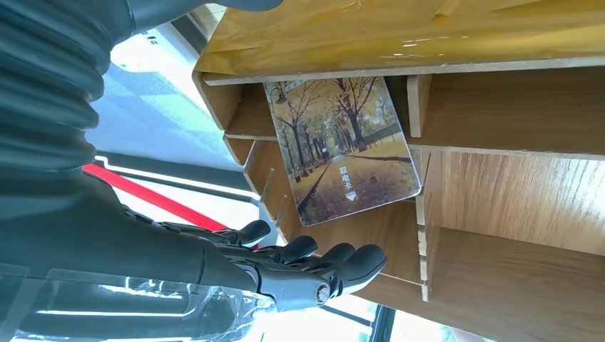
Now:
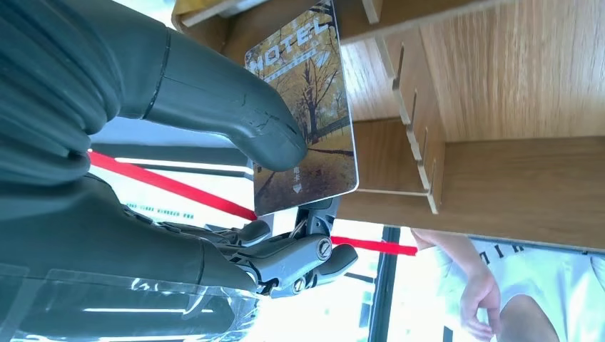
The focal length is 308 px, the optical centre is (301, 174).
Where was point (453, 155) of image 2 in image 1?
[450, 242]
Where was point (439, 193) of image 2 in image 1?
[431, 279]
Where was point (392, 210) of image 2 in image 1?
[384, 288]
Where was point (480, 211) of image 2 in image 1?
[471, 306]
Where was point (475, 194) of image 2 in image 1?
[467, 288]
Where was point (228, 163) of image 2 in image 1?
[237, 187]
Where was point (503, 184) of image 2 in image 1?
[496, 282]
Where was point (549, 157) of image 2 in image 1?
[544, 263]
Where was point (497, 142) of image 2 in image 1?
[494, 237]
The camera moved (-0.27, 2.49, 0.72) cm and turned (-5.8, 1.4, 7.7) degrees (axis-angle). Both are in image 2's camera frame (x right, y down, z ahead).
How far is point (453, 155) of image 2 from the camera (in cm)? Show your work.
Match in image 1: (450, 242)
Lens distortion: small
Without the rotation = (450, 242) rotated by (5.8, -1.4, -7.7) degrees = (444, 190)
Disparity in y = 190 - 155 = 35 px
Pixels from centre = 190 - 174 = 16 px
Depth = (focal length × move down - pixels from centre × move ahead) / disparity = (308 × 2.49 - 16 × 0.72) / 35 = (766.92 - 11.52) / 35 = 755.4 / 35 = 21.6 cm
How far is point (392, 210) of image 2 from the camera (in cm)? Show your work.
Match in image 1: (384, 288)
Lens distortion: small
Without the rotation = (384, 288) rotated by (5.8, -1.4, -7.7) degrees = (386, 242)
Disparity in y = 242 - 210 = 32 px
Pixels from centre = 242 - 174 = 68 px
Depth = (focal length × move down - pixels from centre × move ahead) / disparity = (308 × 2.49 - 68 × 0.72) / 32 = (766.92 - 48.96) / 32 = 717.96 / 32 = 22.4 cm
